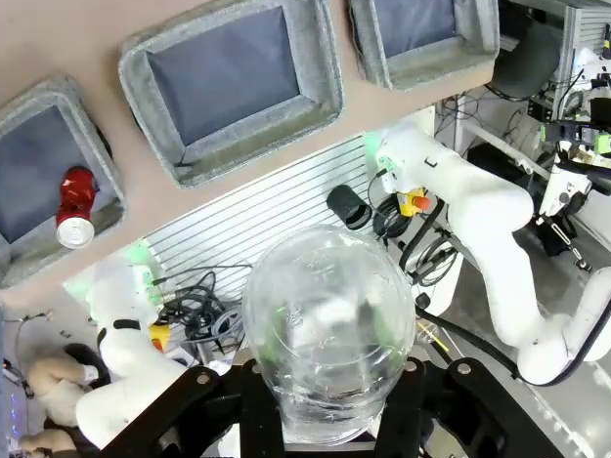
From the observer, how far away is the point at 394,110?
0.683 m

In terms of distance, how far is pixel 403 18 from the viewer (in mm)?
560

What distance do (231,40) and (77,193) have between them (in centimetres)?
30.9

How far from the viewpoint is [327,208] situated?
3.103ft

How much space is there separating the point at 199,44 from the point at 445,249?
38.09 inches

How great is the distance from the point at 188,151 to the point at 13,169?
0.279m

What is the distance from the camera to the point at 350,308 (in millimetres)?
101

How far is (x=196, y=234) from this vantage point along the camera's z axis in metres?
0.790

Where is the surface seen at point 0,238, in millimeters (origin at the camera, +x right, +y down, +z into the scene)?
(-485, 13, 414)

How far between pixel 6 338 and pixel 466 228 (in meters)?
1.630

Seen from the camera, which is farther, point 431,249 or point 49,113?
point 431,249

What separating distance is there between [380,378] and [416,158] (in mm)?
809

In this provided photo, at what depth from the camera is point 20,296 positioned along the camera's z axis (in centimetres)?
48.0

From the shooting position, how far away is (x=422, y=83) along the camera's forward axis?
551 millimetres

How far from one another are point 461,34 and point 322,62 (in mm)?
346

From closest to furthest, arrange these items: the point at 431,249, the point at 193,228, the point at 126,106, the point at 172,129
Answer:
1. the point at 126,106
2. the point at 172,129
3. the point at 193,228
4. the point at 431,249

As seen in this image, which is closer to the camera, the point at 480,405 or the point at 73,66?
the point at 480,405

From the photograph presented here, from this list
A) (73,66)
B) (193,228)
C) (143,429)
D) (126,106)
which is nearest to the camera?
(143,429)

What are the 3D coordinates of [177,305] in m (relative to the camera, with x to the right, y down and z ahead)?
(-0.322, 0.191, 0.840)

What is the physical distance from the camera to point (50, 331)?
3.758ft

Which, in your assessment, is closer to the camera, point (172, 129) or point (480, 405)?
point (480, 405)

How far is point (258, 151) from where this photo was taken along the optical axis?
529 mm

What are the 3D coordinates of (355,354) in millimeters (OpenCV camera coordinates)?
(14, 36, 96)
